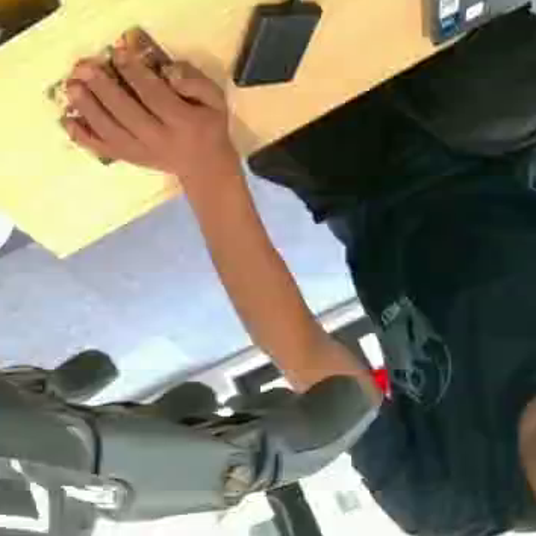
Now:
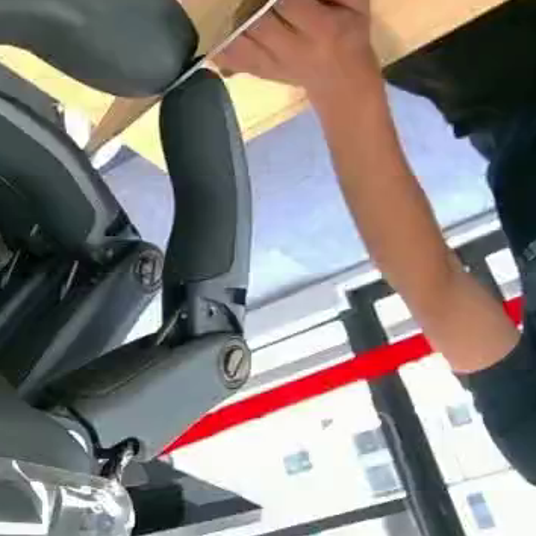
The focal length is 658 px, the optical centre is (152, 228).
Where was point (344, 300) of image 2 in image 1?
[232, 386]
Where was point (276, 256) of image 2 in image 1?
[163, 342]
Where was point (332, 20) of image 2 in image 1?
[195, 115]
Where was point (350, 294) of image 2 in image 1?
[238, 380]
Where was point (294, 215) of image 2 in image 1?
[178, 302]
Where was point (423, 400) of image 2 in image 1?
[312, 485]
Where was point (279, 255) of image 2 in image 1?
[166, 341]
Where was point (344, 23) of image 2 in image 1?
[205, 118]
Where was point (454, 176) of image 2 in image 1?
[328, 266]
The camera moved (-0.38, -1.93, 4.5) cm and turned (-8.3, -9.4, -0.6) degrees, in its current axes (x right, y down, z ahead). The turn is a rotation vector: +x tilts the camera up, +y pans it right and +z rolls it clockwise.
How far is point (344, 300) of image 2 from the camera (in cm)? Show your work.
Match in image 1: (232, 386)
Lens distortion: small
Without the rotation = (232, 386) rotated by (8.3, 9.4, 0.6) degrees = (340, 293)
Shift in y = 293 - 300 = -7 px, too small to triangulate
Estimated depth ≈ 361.6 cm
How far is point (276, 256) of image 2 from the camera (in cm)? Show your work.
Match in image 1: (163, 342)
Lens distortion: small
Without the rotation = (163, 342) rotated by (8.3, 9.4, 0.6) degrees = (271, 247)
Shift in y = 247 - 256 = -9 px, too small to triangulate
Estimated depth ≈ 318.0 cm
